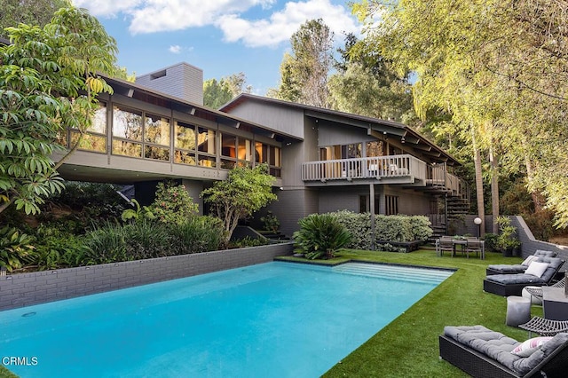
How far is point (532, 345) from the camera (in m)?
3.253
